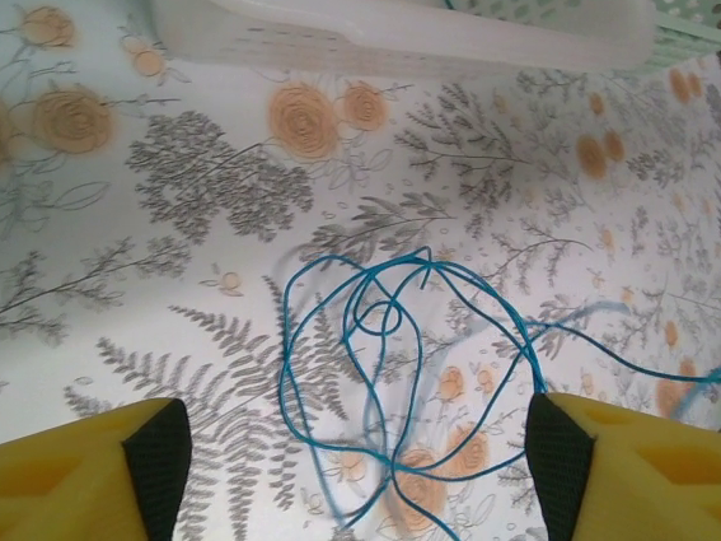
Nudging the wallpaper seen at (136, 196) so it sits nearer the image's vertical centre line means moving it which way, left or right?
right

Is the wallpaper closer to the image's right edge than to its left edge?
no

